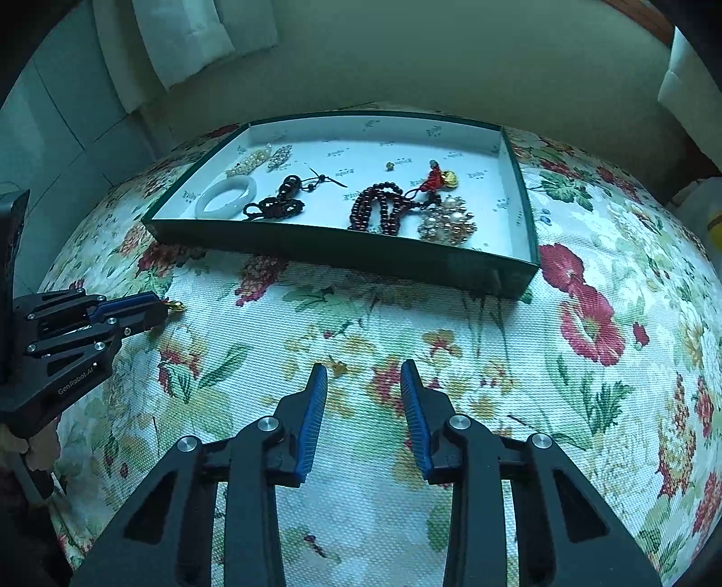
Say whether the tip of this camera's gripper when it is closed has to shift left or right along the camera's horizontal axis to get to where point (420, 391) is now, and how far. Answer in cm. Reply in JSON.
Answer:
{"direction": "right", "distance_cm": 2.0}

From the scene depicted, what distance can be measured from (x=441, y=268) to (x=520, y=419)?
0.094 meters

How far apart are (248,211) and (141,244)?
15.1cm

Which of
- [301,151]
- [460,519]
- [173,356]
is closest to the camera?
[460,519]

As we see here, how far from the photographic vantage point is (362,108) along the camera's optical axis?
0.370 m

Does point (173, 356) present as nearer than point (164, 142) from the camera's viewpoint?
Yes

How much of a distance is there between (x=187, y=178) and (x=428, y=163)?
10.34 inches

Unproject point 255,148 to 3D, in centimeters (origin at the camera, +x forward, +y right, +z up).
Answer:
(31.5, -14.9, 20.9)

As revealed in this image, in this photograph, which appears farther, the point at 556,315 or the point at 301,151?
the point at 301,151

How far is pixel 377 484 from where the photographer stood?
109 mm

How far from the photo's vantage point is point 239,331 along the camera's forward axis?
0.530 ft

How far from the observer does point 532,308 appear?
151 millimetres

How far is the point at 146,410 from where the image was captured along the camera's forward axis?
0.133 m

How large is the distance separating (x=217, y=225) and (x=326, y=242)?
3.32 inches

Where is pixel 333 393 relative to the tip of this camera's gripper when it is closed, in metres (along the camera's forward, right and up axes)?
(0.007, -0.017, -0.010)

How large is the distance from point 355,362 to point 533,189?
9.20 inches

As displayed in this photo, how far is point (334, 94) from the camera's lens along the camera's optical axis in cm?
42.6

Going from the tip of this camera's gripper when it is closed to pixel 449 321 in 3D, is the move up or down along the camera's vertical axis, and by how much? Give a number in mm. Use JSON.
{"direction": "up", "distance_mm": 26}

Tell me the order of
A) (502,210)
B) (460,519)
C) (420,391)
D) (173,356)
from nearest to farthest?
1. (460,519)
2. (420,391)
3. (173,356)
4. (502,210)

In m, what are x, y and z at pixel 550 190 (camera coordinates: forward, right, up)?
(0.219, 0.190, 0.114)

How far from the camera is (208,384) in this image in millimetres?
143

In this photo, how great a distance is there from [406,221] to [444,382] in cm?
12.1

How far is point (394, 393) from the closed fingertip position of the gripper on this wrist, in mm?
17

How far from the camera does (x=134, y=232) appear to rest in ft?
0.832

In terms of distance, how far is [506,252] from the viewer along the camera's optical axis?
0.175 m

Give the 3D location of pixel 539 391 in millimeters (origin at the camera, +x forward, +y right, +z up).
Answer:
(123, 95, -48)

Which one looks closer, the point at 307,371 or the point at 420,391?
the point at 420,391
